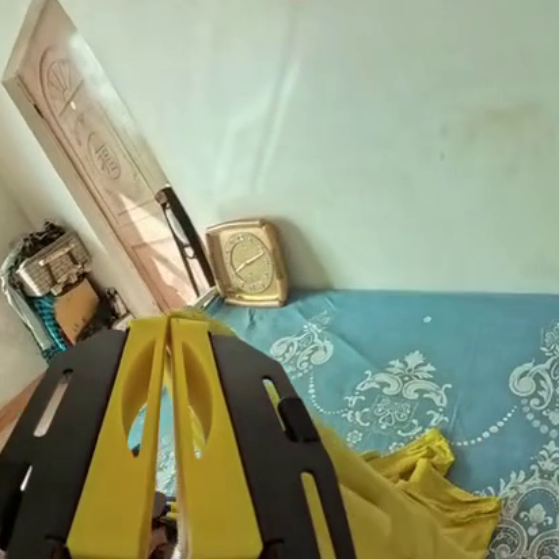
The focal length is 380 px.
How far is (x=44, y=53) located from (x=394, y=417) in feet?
9.032

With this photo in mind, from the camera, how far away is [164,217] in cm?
225.9

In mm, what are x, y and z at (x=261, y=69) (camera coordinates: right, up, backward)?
(-27, 773, -1323)

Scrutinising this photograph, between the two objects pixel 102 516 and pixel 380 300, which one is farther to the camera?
pixel 380 300

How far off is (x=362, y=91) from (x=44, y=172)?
2.622 meters

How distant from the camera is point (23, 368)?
332.8cm

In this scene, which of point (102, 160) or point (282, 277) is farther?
point (102, 160)

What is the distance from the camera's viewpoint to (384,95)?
1163mm

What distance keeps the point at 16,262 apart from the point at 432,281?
299.9 cm

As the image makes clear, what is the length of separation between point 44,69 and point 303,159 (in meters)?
1.964

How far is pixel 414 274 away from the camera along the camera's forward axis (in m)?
1.457

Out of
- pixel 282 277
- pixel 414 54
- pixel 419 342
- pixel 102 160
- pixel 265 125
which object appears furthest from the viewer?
pixel 102 160

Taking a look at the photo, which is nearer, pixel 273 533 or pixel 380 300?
pixel 273 533

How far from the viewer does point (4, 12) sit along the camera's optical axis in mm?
1682

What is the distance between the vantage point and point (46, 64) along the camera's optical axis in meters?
1.987

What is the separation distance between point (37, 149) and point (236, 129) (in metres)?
1.970

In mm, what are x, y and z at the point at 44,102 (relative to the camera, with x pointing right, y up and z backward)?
(-1609, 1369, -2264)

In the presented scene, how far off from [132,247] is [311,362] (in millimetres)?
1998

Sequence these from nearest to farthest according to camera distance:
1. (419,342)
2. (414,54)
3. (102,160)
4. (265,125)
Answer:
(414,54) < (419,342) < (265,125) < (102,160)

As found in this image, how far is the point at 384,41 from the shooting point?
3.477 feet

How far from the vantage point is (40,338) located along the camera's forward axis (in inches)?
113.04

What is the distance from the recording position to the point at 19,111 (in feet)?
7.537

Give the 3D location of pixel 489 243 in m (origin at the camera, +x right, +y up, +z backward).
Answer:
(0.709, 0.131, -1.222)
